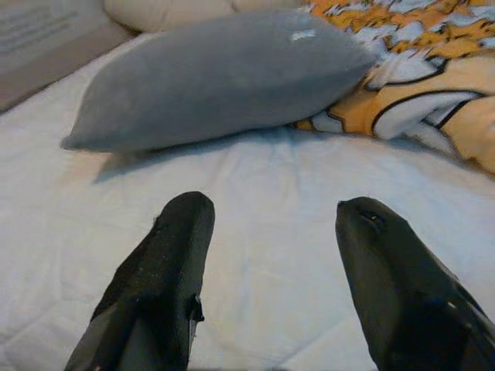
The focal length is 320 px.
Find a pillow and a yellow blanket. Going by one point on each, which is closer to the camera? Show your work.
Pillow: at (229, 75), depth: about 38.3 cm
Yellow blanket: at (428, 93), depth: about 32.4 cm
Depths: 32.4 < 38.3
Answer: yellow blanket
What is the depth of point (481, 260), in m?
0.253
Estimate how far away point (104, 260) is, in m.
0.338
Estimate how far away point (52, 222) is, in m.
0.400
